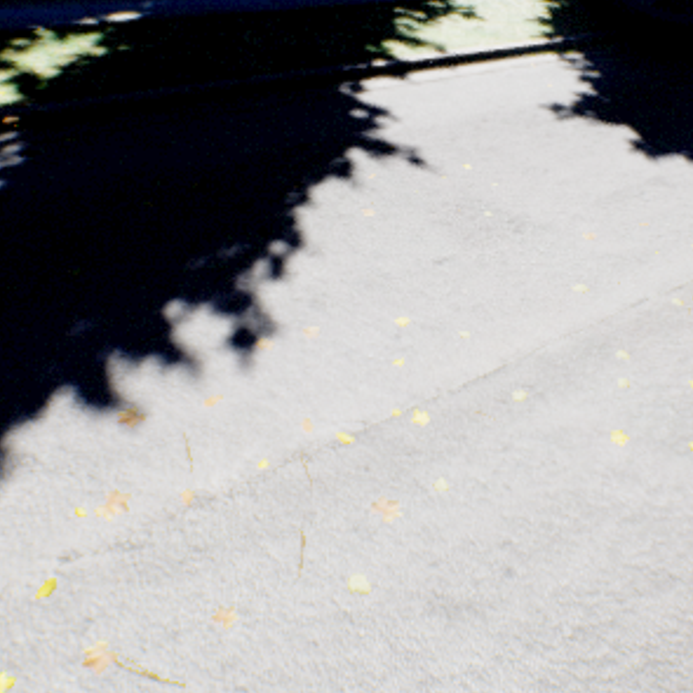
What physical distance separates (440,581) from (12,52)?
6763 millimetres

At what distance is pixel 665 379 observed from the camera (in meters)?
4.51

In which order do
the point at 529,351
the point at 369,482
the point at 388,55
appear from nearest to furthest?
the point at 369,482 → the point at 529,351 → the point at 388,55

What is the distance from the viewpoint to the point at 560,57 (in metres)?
8.94

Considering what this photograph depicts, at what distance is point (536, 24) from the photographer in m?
9.59

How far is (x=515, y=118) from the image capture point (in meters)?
7.37

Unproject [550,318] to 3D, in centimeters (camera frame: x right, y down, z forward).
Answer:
(138, -20, 492)

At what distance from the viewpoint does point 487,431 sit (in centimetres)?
419

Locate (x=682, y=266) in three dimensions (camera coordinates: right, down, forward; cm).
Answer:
(259, -60, 542)

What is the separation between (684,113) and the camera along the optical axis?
7.71 m

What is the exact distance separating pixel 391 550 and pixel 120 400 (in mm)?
1663

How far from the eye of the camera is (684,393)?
4418 mm

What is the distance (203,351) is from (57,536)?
1256mm

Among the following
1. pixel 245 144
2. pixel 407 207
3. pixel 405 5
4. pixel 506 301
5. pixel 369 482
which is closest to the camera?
pixel 369 482

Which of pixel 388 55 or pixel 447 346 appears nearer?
pixel 447 346

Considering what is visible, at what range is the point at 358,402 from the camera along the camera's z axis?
433 centimetres

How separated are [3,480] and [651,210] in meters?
4.96

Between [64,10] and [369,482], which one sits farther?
[64,10]

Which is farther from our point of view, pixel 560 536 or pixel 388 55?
pixel 388 55

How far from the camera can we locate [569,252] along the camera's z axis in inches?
217

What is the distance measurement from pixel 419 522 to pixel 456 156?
3895 mm

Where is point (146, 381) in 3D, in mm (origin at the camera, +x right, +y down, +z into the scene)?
(-1033, 141, 4433)

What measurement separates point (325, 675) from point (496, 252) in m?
3.17
